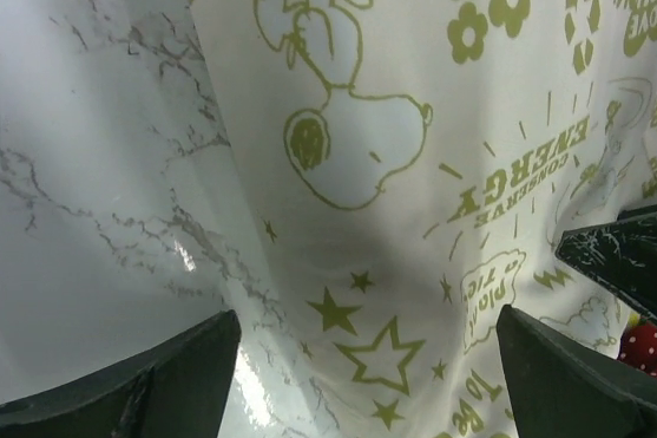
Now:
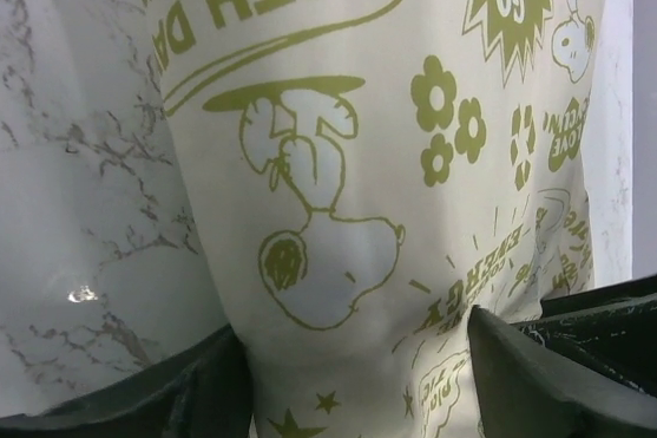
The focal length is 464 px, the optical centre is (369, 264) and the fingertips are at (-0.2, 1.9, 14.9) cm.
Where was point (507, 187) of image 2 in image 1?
[562, 69]
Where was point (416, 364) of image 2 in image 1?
[456, 256]
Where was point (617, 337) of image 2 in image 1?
out of view
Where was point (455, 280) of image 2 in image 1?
[496, 169]
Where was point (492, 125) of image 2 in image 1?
out of view
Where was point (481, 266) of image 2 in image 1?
[532, 158]
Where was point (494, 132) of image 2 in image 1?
[541, 3]
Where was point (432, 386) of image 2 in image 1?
[480, 285]
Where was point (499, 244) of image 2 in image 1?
[556, 136]
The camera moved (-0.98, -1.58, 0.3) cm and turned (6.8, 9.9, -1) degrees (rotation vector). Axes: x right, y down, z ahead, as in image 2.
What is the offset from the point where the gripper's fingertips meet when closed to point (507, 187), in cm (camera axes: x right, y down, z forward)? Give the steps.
In image 1: (562, 69)
Lens distortion: small
Without the rotation = (562, 69) rotated by (-6.8, -9.9, 1) degrees = (470, 142)
Disparity in y = 142 − 187 = -45 px
Pixels from centre = 142 − 264 = -122 px
Depth = (focal length × move down − pixels from centre × move ahead) ÷ disparity = (464 × (-1.58) − (-122) × 0.3) ÷ (-45) = (-733.12 − (-36.6)) ÷ (-45) = -696.52 ÷ (-45) = 15.5 cm
Right of the camera = (x − centre x) × depth ÷ focal length = (507 − 369) × 15.5 ÷ 464 = 4.6 cm
Down from the camera = (y − centre y) × depth ÷ focal length = (187 − 264) × 15.5 ÷ 464 = -2.6 cm
Offset = (right, down, depth) − fingertips = (4.6, -2.6, 15.5) − (-0.2, 1.9, 14.9) = (4.8, -4.5, 0.6) cm
Between the fingers? no
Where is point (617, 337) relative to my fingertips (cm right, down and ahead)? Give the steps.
In image 1: out of view, so can't triangulate
Estimated depth ≈ 18.3 cm
Right of the camera = (x − centre x) × depth ÷ focal length = (617 − 369) × 18.3 ÷ 464 = 9.8 cm
Down from the camera = (y − centre y) × depth ÷ focal length = (337 − 264) × 18.3 ÷ 464 = 2.9 cm
Offset = (right, down, depth) − fingertips = (9.8, 2.9, 18.3) − (-0.2, 1.9, 14.9) = (10.0, 1.0, 3.4) cm
Between the fingers? no
